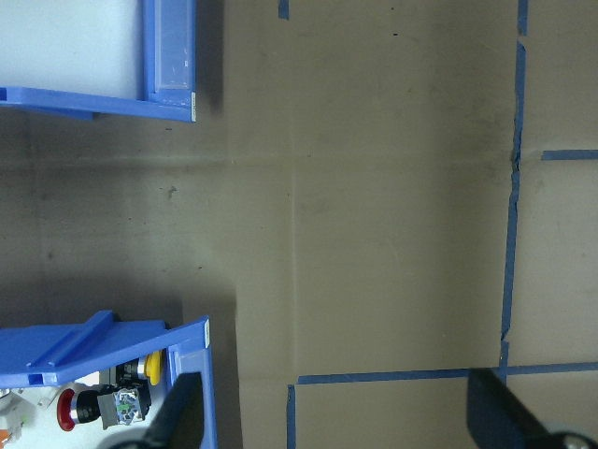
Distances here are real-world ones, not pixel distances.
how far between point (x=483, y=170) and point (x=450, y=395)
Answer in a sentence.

Measured point to point, point (x=483, y=170) and point (x=450, y=395) are 0.252 metres apart.

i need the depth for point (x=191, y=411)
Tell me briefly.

Point (x=191, y=411) has a depth from the camera of 0.130 metres.

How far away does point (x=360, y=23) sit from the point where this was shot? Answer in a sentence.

From where the picture was taken, point (x=360, y=23) is about 0.420 metres away.

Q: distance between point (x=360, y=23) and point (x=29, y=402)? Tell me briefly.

The Euclidean distance from point (x=360, y=23) to point (x=29, y=402) measures 0.502 metres.

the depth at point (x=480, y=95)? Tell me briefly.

The distance from the camera to point (x=480, y=95) is 0.437 metres.

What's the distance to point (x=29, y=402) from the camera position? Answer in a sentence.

The estimated depth of point (x=29, y=402) from the camera is 0.435 metres.

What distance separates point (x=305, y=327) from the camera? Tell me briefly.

Point (x=305, y=327) appears at a camera distance of 0.464 metres.

